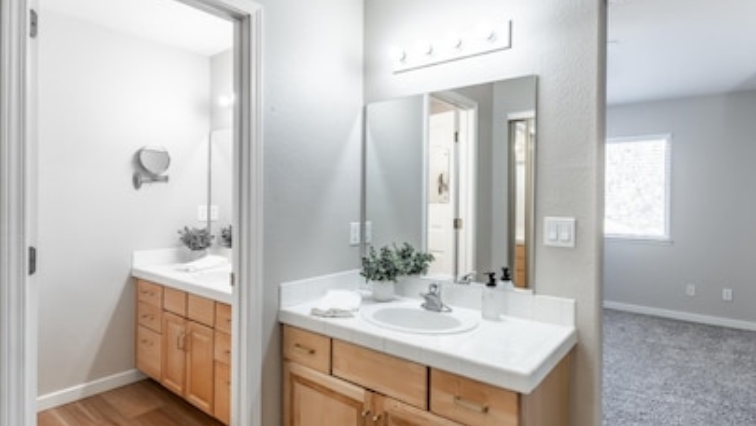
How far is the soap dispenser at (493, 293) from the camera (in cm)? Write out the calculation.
Edges: (492, 272), (491, 320)
Physical size ≈ 21.7 cm
Size in pixels = √((492 − 491)² + (320 − 272)²) = 48 px
Focal length ≈ 430 px
Depth = focal length × physical size / size in pixels = 430 × 21.7 / 48 = 194.4 cm
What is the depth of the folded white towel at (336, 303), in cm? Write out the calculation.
Edges: (313, 304), (361, 304)
Physical size ≈ 22.4 cm
Size in pixels = 361 − 313 = 48 px
Depth = focal length × physical size / size in pixels = 430 × 22.4 / 48 = 200.7 cm
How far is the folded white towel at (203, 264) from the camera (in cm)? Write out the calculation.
Edges: (177, 267), (229, 258)
Physical size ≈ 38.4 cm
Size in pixels = √((229 − 177)² + (267 − 258)²) = 53 px
Depth = focal length × physical size / size in pixels = 430 × 38.4 / 53 = 311.5 cm
